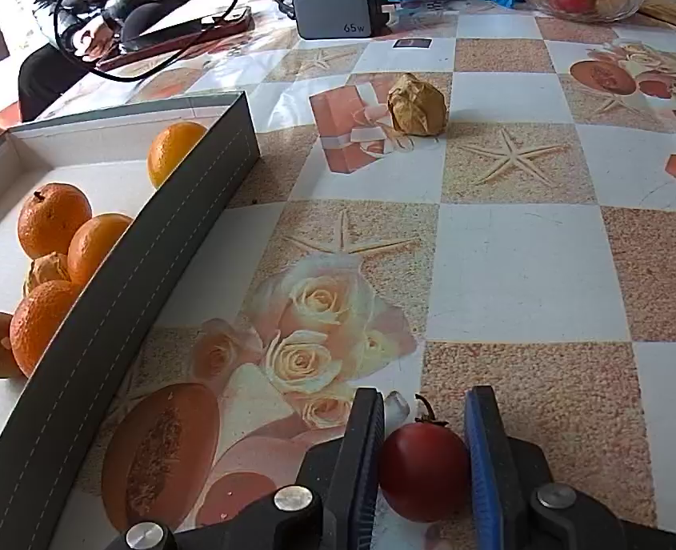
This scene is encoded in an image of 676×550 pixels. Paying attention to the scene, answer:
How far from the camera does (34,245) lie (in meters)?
0.194

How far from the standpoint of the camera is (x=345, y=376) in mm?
145

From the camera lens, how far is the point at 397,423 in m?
0.131

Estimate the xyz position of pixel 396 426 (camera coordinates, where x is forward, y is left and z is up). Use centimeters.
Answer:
(13.1, -1.5, -4.2)

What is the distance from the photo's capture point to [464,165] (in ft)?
0.680

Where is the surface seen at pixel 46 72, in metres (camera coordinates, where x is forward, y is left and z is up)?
(1.190, 0.891, 0.587)

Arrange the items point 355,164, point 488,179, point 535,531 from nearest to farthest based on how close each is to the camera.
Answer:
point 535,531
point 488,179
point 355,164

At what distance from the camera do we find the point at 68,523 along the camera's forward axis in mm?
124

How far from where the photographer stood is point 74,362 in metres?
0.135

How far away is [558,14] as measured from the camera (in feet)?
1.083

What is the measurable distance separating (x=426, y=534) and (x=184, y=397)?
86 mm

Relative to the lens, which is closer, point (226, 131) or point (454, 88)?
point (226, 131)

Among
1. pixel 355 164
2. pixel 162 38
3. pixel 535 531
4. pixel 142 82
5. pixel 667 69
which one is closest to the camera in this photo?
pixel 535 531

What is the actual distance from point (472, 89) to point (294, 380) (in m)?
0.197

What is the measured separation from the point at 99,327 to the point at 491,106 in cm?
21.1

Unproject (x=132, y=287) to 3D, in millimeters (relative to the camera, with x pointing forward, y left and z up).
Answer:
(164, 73, -4)

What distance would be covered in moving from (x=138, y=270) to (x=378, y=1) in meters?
0.287

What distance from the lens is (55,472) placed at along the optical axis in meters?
0.124

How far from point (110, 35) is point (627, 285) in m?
1.388

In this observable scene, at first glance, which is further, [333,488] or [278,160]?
[278,160]

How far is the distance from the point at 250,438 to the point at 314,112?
0.624 feet

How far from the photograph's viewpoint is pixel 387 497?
106 mm
